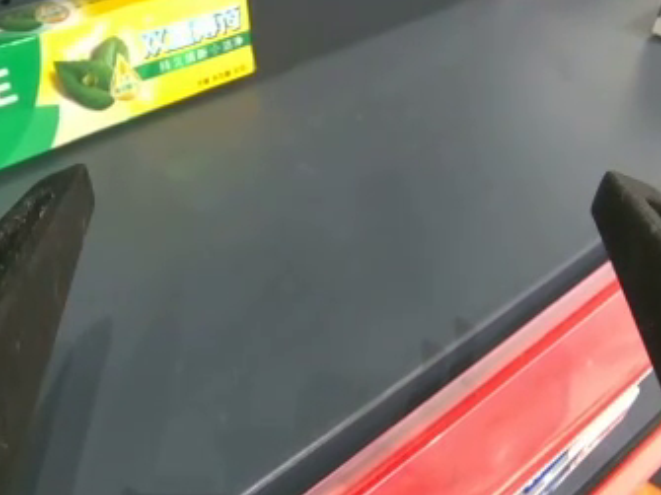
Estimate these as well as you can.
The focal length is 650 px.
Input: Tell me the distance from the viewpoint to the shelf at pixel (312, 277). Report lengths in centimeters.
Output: 20.0 cm.
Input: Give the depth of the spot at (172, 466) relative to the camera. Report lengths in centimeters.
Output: 15.3 cm.
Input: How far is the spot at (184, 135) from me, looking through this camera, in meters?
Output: 0.248 m.
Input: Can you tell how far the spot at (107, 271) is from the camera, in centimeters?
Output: 19.6 cm.
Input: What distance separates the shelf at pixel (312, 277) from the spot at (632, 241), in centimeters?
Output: 10.3 cm.
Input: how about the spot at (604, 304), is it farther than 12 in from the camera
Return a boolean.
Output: False
